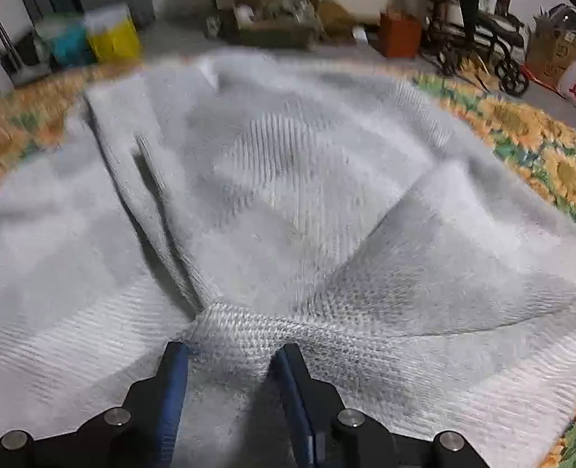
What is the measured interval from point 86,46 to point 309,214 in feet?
7.408

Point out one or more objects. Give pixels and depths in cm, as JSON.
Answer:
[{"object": "yellow bin", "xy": [112, 37], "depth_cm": 154.5}, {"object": "wheeled cart", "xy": [477, 32], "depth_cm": 152.9}]

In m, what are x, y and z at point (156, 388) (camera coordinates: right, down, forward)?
(-0.035, 0.042, 0.082)

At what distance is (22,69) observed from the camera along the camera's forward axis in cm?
160.5

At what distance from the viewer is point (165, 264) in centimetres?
15.3

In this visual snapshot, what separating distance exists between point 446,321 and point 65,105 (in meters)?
0.357

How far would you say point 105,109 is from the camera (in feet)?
0.704

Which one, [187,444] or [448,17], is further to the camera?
[448,17]

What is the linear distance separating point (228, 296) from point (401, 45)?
6.609 feet

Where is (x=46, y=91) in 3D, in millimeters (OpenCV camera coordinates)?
(-264, -172, 299)

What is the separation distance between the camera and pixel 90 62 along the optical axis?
1740 mm

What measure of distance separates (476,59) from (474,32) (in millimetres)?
246

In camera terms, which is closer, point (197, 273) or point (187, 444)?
point (187, 444)

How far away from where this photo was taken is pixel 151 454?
0.062 metres

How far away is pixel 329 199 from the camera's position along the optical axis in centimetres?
16.2

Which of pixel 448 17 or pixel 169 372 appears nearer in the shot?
pixel 169 372

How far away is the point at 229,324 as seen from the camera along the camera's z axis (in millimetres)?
116

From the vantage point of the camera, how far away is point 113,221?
16.9 cm
